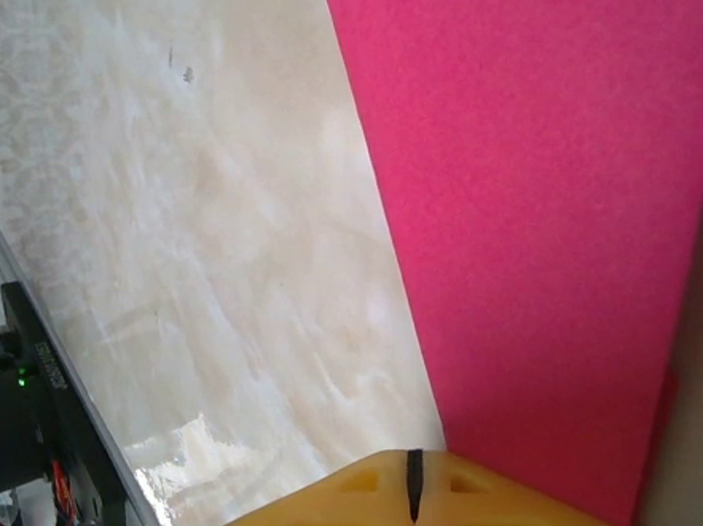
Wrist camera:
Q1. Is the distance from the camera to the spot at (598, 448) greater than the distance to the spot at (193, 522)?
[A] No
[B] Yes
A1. [A] No

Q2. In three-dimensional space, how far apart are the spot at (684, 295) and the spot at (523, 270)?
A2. 18 millimeters.

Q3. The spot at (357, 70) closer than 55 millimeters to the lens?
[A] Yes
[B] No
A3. [B] No

